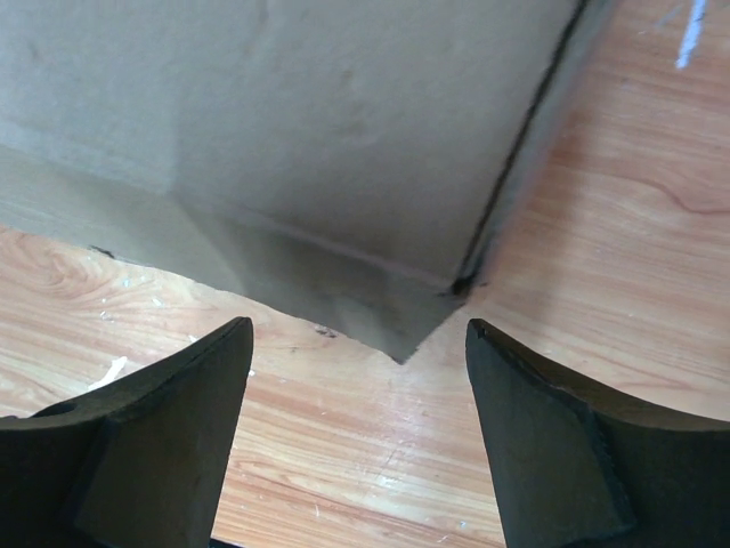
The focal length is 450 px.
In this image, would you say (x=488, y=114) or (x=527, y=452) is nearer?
(x=527, y=452)

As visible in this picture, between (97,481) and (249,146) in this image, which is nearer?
(97,481)

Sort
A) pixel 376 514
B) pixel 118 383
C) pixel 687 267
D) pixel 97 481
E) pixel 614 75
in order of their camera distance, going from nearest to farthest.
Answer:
pixel 97 481 < pixel 118 383 < pixel 614 75 < pixel 687 267 < pixel 376 514

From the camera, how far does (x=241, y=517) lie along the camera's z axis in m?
0.242

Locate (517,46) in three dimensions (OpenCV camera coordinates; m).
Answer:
(0.040, -0.058, 0.114)

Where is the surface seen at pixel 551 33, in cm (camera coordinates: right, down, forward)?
(4.8, -6.1, 11.2)

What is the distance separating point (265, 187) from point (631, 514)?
0.381 feet

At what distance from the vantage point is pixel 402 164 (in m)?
0.129

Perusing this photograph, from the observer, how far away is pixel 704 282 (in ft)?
0.453

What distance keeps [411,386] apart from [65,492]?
131mm

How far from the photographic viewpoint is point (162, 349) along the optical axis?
191mm

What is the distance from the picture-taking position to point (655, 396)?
0.161 metres

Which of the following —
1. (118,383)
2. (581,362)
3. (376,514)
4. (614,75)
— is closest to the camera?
(118,383)

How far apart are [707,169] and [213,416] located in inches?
5.96

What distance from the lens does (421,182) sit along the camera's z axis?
0.425ft

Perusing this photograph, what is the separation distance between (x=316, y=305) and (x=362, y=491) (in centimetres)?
10.6

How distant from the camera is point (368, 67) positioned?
0.121 meters

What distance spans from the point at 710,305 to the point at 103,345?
0.235 meters

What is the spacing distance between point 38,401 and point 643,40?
0.290 meters

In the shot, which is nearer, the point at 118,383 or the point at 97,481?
the point at 97,481

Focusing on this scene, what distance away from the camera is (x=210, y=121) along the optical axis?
0.430 feet

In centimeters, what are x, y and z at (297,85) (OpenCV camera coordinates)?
(-1.8, -5.2, 12.5)

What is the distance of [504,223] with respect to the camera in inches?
5.42
